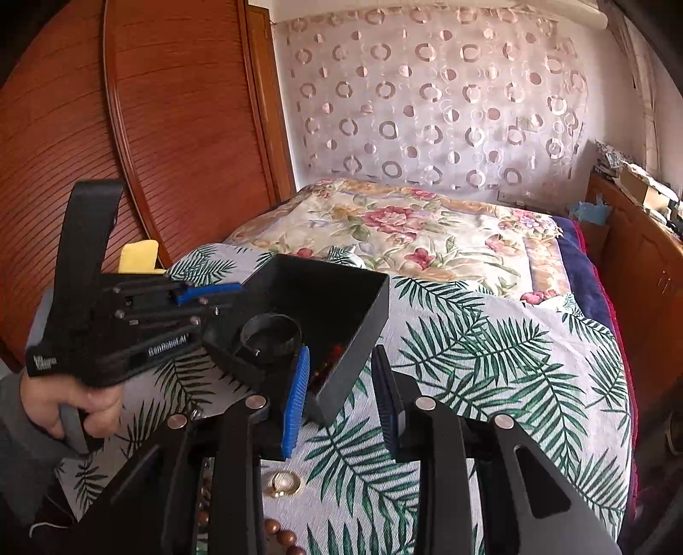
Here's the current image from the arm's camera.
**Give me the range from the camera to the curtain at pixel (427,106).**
About 145.3 cm from the camera.

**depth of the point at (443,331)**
It's roughly 24.1 cm from the lens.

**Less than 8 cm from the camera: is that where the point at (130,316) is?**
No

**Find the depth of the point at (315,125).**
It's 187.0 cm away.

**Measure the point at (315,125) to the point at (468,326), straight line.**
Just about 216.5 cm.

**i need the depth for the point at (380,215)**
Depth: 109.0 cm.

